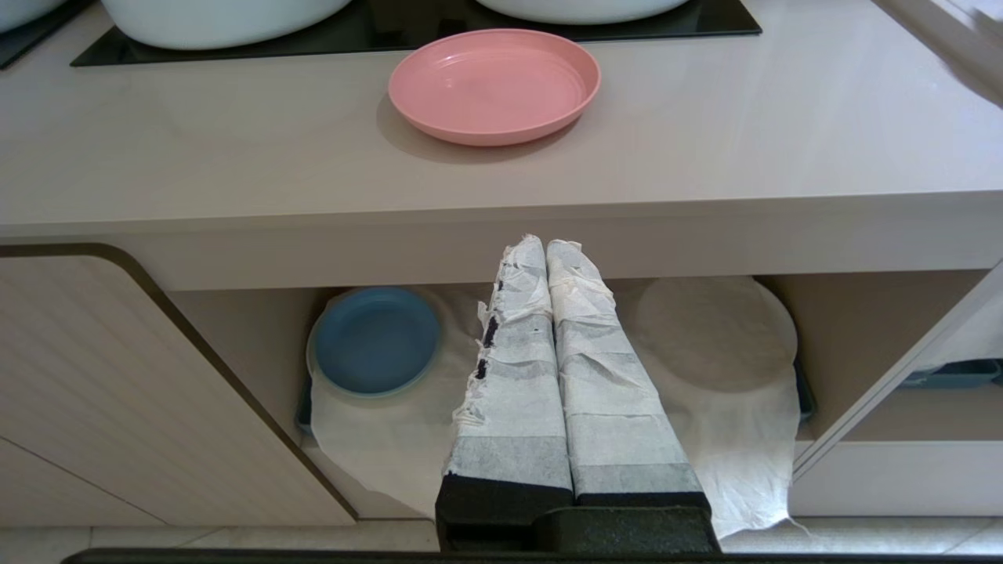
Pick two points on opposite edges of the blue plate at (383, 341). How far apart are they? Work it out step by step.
Real span ≈ 21.1 cm
Edge pixels: (308, 341), (439, 341)
Apparent span = 439 − 308 = 131 px
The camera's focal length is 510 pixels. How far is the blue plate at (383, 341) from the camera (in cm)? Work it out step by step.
Distance = focal length × real span ÷ apparent span = 510 × 21.1 ÷ 131 = 82.1 cm
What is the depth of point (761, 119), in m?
0.466
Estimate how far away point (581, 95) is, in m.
0.482
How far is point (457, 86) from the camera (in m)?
0.514
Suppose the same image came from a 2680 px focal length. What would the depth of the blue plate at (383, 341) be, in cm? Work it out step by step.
Distance = focal length × real span ÷ apparent span = 2680 × 21.1 ÷ 131 = 431.7 cm
